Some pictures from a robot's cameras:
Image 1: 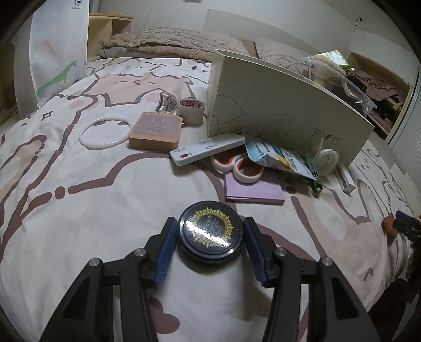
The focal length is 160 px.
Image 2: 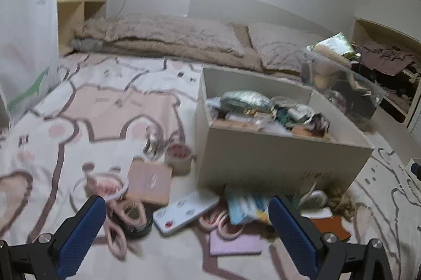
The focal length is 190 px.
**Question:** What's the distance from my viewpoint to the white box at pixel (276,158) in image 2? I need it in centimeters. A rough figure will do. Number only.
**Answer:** 23

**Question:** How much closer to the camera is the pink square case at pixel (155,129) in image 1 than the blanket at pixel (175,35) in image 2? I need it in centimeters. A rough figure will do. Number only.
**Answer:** 63

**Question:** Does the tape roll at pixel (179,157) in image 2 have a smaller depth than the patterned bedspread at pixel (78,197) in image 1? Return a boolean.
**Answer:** false

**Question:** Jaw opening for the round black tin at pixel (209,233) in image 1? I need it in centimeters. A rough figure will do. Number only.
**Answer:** 4

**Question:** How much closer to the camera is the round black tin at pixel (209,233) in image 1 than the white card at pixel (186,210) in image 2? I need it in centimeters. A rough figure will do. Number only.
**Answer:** 13

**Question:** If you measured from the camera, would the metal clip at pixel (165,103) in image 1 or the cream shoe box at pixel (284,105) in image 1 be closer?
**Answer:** cream shoe box

